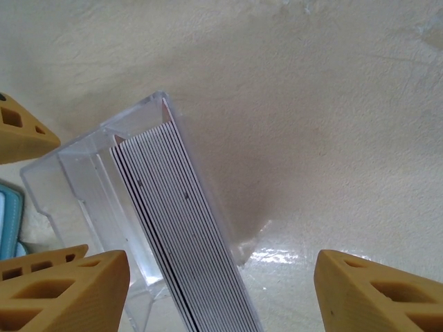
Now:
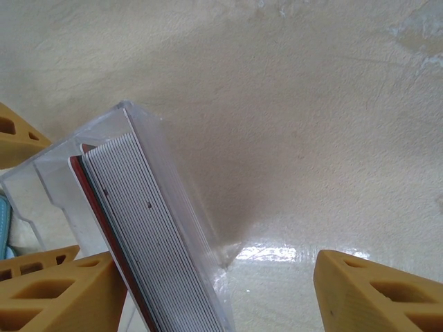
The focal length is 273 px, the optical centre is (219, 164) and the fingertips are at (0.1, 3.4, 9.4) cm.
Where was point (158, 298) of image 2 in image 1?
[192, 290]
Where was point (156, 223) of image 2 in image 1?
[192, 215]
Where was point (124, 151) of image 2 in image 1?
[162, 141]
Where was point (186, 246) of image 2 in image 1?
[223, 238]
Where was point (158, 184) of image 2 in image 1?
[197, 175]
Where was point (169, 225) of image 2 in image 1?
[207, 216]
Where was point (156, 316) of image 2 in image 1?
[189, 309]
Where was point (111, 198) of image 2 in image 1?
[145, 189]
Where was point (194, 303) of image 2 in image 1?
[228, 295]
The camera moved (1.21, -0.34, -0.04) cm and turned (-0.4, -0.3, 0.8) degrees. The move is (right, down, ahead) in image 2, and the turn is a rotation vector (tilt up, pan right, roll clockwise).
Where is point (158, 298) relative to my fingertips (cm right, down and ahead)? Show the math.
Match in image 1: (192, 290)
Lens distortion: small
With the camera's turn undone = (192, 290) rotated by (0.4, 0.3, -0.8) degrees = (195, 288)
Shift in x = 195 − 158 = 37 px
Pixels from centre = 195 − 219 = -24 px
Depth = (focal length × move right − pixels from centre × move ahead) ÷ shift = (273 × 1.21 − (-24) × (-0.04)) ÷ 37 = (330.33 − 0.96) ÷ 37 = 329.37 ÷ 37 = 8.9 cm
Right of the camera = (x − centre x) × depth ÷ focal length = (158 − 219) × 8.9 ÷ 273 = -2.0 cm
Down from the camera = (y − centre y) × depth ÷ focal length = (298 − 164) × 8.9 ÷ 273 = 4.4 cm
From the fingertips = (right, down, depth) − fingertips = (-2.0, 4.4, 8.9) − (0.1, 3.4, 9.4) = (-2.1, 1.0, -0.5) cm
Between the fingers? maybe
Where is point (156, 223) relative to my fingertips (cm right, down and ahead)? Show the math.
Match in image 1: (192, 215)
Lens distortion: small
With the camera's turn undone = (192, 215) rotated by (0.4, 0.3, -0.8) degrees = (194, 213)
Shift in x = 194 − 156 = 38 px
Pixels from centre = 194 − 219 = -25 px
Depth = (focal length × move right − pixels from centre × move ahead) ÷ shift = (273 × 1.21 − (-25) × (-0.04)) ÷ 38 = (330.33 − 1) ÷ 38 = 329.33 ÷ 38 = 8.7 cm
Right of the camera = (x − centre x) × depth ÷ focal length = (156 − 219) × 8.7 ÷ 273 = -2.0 cm
Down from the camera = (y − centre y) × depth ÷ focal length = (223 − 164) × 8.7 ÷ 273 = 1.9 cm
From the fingertips = (right, down, depth) − fingertips = (-2.0, 1.9, 8.7) − (0.1, 3.4, 9.4) = (-2.1, -1.5, -0.7) cm
Between the fingers? maybe
